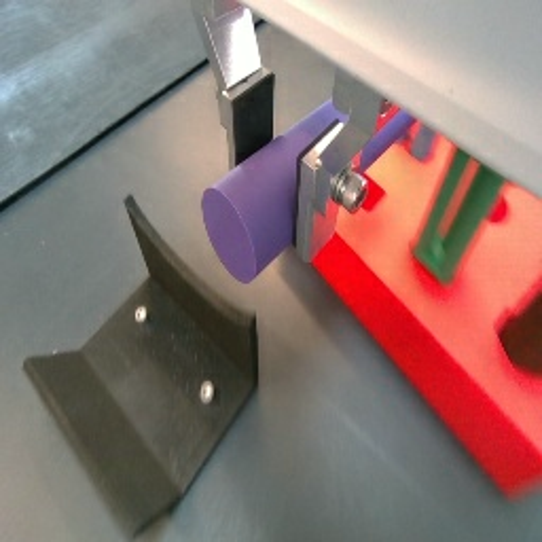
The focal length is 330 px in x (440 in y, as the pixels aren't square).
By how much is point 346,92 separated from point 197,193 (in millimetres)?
259

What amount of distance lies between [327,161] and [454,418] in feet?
0.610

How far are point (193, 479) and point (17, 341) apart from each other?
0.172 m

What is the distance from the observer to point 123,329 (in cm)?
26.3

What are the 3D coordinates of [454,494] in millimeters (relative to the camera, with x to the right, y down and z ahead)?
(124, 110, 214)

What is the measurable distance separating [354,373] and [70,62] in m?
0.386

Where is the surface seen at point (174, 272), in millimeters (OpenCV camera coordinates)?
(-64, 1, 233)

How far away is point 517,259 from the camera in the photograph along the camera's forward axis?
0.239 metres

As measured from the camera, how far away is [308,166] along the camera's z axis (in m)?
0.117

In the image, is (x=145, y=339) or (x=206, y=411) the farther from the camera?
(x=145, y=339)

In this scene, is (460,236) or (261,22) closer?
(460,236)

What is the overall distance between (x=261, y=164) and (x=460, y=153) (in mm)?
122

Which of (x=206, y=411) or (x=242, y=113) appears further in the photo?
(x=206, y=411)

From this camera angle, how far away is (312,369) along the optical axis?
25.5 centimetres

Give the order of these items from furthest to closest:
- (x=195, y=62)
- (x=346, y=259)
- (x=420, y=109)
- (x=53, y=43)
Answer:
(x=195, y=62) → (x=53, y=43) → (x=346, y=259) → (x=420, y=109)

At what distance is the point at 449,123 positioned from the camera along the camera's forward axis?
0.062 metres

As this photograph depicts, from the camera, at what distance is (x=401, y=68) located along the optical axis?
65mm

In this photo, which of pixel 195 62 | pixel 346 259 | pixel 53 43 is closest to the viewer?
pixel 346 259

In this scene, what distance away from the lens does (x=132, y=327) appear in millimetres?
264

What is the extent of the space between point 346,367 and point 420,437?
0.062 metres

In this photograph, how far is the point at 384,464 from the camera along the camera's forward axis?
223mm

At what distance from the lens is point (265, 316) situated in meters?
0.276

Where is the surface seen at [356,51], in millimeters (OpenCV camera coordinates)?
(20, -35, 71)
